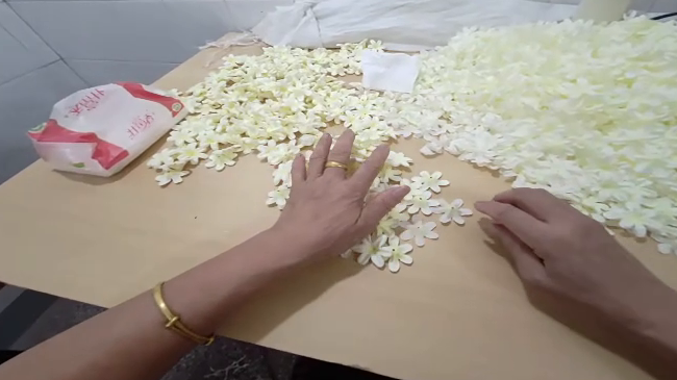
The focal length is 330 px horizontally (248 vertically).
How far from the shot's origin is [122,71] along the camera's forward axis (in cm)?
91.3

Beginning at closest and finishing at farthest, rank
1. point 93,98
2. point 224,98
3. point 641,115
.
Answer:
point 641,115
point 93,98
point 224,98

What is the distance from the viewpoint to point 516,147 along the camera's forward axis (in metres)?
0.327

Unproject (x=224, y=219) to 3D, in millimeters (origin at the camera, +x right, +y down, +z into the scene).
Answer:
(-108, 34, 337)

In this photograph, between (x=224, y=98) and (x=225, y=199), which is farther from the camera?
(x=224, y=98)

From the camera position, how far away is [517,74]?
13.09 inches

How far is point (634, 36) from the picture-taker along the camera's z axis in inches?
12.60

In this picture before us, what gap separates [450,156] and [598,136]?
141 mm

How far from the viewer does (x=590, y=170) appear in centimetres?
29.3

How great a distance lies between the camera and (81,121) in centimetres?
36.3

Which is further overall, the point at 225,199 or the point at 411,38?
the point at 411,38

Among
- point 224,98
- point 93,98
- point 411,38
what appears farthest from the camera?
point 411,38

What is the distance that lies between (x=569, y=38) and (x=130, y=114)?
1.680 ft

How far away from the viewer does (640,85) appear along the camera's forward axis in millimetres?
269

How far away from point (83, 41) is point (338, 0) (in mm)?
750

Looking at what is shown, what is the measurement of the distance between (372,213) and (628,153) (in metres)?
0.241

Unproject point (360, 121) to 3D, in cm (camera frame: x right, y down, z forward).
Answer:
(2.8, -11.2, 39.4)

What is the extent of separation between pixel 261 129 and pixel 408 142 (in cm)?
17.7

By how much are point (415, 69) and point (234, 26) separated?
481 mm

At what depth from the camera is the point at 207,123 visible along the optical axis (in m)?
0.413

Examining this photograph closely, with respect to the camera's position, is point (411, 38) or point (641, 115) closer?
point (641, 115)

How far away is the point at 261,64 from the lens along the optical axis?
473mm

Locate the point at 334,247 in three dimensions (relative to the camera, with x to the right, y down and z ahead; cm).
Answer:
(-0.2, 5.5, 26.8)
